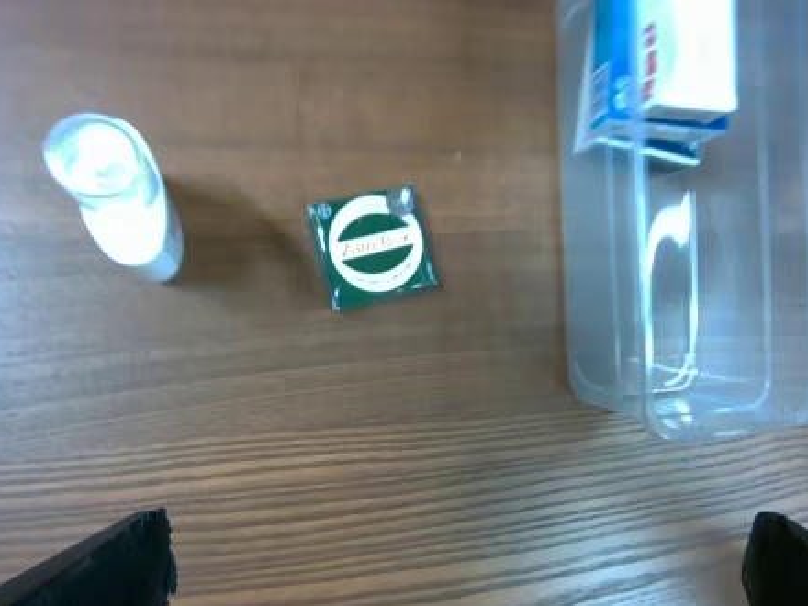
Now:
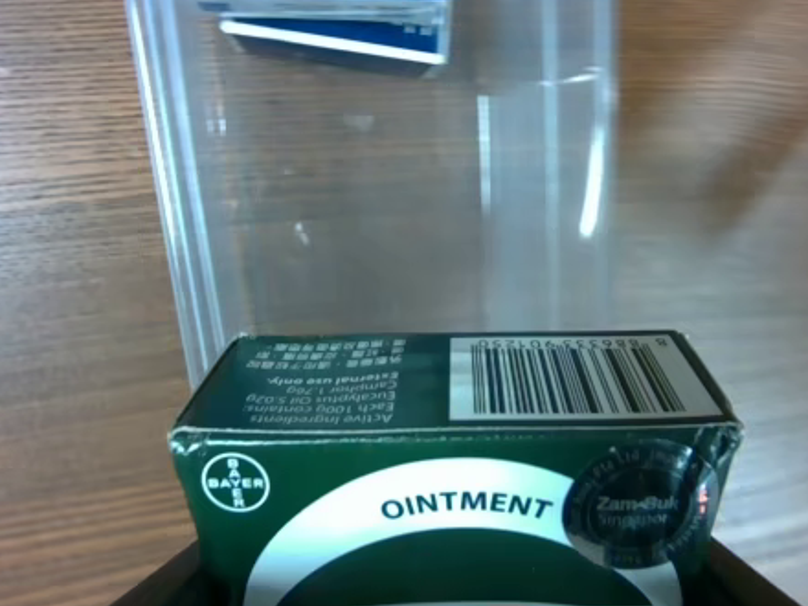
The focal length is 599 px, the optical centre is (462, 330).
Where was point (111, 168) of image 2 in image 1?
[502, 213]
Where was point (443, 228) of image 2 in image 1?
[667, 264]
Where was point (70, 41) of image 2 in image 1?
[491, 144]
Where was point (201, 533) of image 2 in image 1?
on the gripper
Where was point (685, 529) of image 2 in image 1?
on the gripper
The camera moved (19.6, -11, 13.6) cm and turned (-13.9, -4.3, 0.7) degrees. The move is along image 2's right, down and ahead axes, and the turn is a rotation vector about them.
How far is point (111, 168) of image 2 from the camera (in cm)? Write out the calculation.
Same point in image 1: (502, 213)
Lens distortion: small
Corrected for the turn = (502, 213) rotated by (13.9, 4.3, -0.7) degrees = (550, 49)
Disparity in x = 550 - 111 = 439 px
Pixels from centre = 550 - 462 = 88 px
Depth = (focal length · move right - pixels from centre · move ahead) / disparity = (599 · 19.6 - 88 · 13.6) / 439 = (11740.4 - 1196.8) / 439 = 10543.6 / 439 = 24.0 cm
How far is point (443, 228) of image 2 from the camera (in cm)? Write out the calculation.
Same point in image 1: (667, 264)
Lens distortion: small
Corrected for the turn = (667, 264) rotated by (13.9, 4.3, -0.7) degrees = (731, 102)
Disparity in x = 731 - 443 = 288 px
Pixels from centre = 731 - 462 = 269 px
Depth = (focal length · move right - pixels from centre · move ahead) / disparity = (599 · 19.6 - 269 · 13.6) / 288 = (11740.4 - 3658.4) / 288 = 8082 / 288 = 28.1 cm
